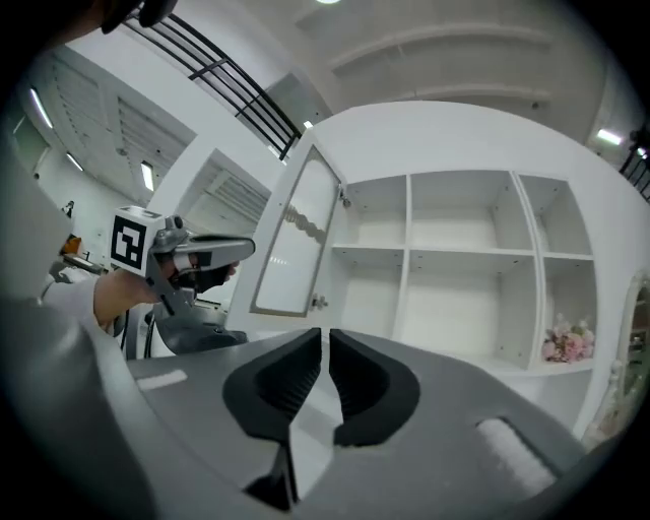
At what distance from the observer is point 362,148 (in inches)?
40.97

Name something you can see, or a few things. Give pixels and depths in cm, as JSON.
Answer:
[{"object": "door", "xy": [300, 239], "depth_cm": 44.8}]

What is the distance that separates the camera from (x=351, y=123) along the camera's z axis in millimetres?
1285

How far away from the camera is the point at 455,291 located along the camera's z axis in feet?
1.580

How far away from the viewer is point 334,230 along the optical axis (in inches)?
23.18

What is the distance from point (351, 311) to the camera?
0.678m

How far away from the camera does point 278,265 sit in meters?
0.390

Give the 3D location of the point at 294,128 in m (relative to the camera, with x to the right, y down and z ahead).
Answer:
(-0.469, -1.922, 1.867)

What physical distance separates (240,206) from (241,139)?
1160 mm

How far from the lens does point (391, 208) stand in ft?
2.359

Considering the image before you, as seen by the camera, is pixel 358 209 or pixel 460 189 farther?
pixel 358 209

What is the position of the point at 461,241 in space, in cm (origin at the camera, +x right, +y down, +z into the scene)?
(57.2, -6.8, 52.0)

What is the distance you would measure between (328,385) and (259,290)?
519 mm

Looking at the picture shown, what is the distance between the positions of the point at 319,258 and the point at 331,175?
33.0 cm

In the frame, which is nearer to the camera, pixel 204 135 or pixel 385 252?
pixel 385 252

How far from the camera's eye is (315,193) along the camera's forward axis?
490 millimetres

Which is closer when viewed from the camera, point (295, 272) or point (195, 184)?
point (295, 272)

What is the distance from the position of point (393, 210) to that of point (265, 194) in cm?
151.5
